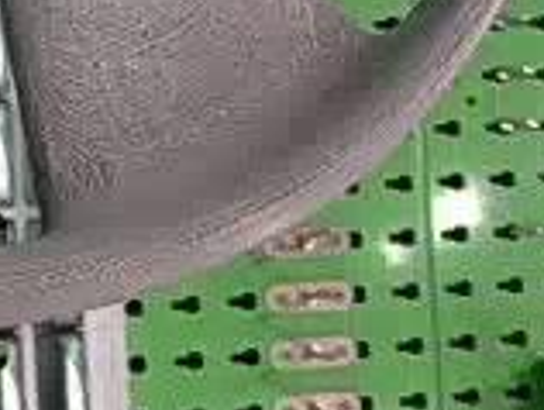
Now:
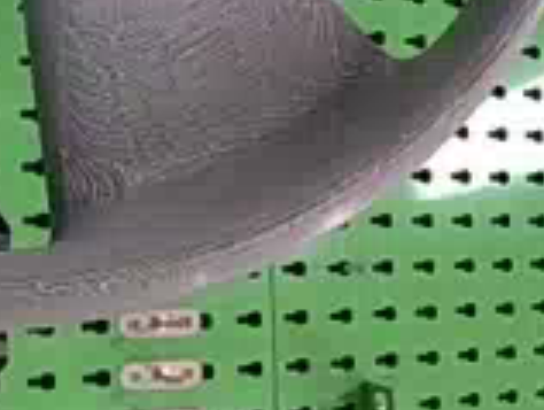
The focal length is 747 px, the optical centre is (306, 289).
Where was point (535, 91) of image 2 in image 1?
out of view
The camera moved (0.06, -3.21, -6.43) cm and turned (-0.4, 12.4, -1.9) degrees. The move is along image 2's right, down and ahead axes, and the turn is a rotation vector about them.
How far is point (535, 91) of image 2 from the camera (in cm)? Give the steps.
In image 1: out of view, so can't triangulate
Depth: about 85.6 cm
